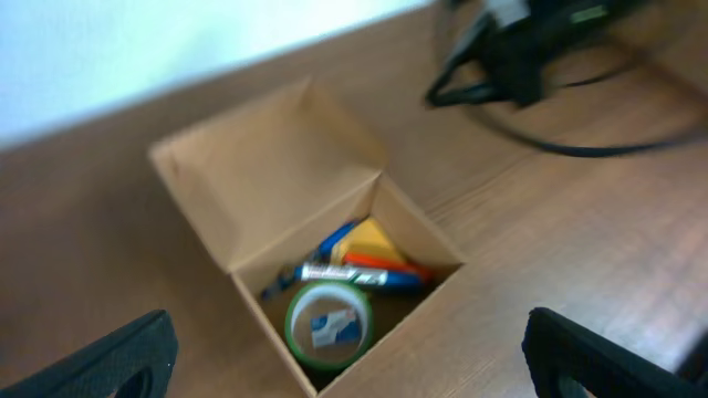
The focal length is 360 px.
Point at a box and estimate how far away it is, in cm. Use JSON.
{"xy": [271, 171], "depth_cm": 39.1}
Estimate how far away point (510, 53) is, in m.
0.270
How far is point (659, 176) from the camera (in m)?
0.585
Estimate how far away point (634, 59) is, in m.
0.752
